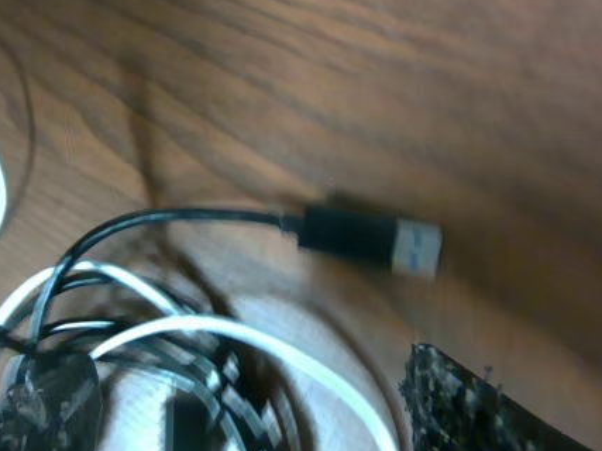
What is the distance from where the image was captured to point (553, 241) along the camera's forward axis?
13.3cm

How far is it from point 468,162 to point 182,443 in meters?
0.125

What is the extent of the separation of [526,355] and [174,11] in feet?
0.532

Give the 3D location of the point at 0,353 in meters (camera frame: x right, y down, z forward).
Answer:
(-0.128, 0.054, 0.178)

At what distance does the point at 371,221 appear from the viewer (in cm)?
14.3

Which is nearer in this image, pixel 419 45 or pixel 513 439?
pixel 513 439

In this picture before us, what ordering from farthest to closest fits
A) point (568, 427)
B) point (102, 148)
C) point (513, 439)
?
point (102, 148)
point (568, 427)
point (513, 439)

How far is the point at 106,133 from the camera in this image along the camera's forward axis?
0.561ft

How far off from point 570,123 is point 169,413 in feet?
0.488

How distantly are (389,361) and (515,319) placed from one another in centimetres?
3.6

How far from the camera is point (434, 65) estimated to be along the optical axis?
143 mm

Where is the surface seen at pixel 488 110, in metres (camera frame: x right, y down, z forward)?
(0.053, -0.033, 0.139)

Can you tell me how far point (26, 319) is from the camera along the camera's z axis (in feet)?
0.565

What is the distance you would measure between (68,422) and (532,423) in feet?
0.230

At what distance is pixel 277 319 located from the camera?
15.0 centimetres

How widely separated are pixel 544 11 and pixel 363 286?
0.092 metres

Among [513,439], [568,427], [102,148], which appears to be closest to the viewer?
[513,439]

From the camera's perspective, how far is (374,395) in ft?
0.463

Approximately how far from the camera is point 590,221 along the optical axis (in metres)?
0.131

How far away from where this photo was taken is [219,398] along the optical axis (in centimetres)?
14.6

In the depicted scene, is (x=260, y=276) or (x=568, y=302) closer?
(x=568, y=302)

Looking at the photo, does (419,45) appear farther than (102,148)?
No

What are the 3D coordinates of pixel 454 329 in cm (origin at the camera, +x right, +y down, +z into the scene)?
(4.3, 3.0, 13.7)
